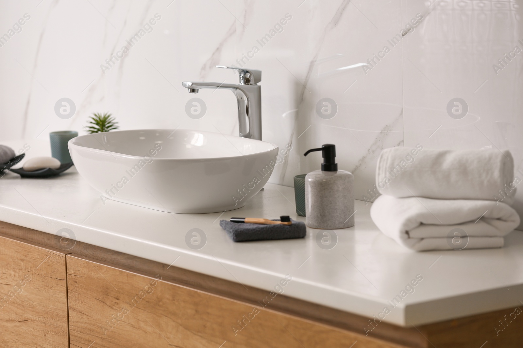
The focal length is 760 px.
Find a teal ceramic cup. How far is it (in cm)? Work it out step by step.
Location: (299, 194)
Edge pixels: (299, 174), (300, 216)
Size in pixels = sqrt((300 - 299)^2 + (216 - 174)^2) = 42 px
Physical size ≈ 8.9 cm
Depth = focal length * physical size / size in pixels = 760 * 8.9 / 42 = 161.0 cm
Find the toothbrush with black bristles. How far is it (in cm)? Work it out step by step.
Location: (263, 220)
Edge pixels: (230, 220), (292, 221)
Size in pixels = sqrt((292 - 230)^2 + (221 - 220)^2) = 62 px
Physical size ≈ 11.8 cm
Depth = focal length * physical size / size in pixels = 760 * 11.8 / 62 = 144.6 cm
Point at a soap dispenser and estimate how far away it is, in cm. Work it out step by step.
Location: (329, 193)
Edge pixels: (327, 144), (331, 228)
Size in pixels = sqrt((331 - 327)^2 + (228 - 144)^2) = 84 px
Physical size ≈ 16.8 cm
Depth = focal length * physical size / size in pixels = 760 * 16.8 / 84 = 152.0 cm
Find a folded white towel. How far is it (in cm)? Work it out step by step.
Location: (446, 174)
Edge pixels: (376, 170), (513, 177)
Size in pixels = sqrt((513 - 376)^2 + (177 - 170)^2) = 137 px
Physical size ≈ 24.8 cm
Depth = focal length * physical size / size in pixels = 760 * 24.8 / 137 = 137.6 cm
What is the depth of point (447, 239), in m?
1.34
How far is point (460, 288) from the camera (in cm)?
119.2
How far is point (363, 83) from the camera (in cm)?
171.7
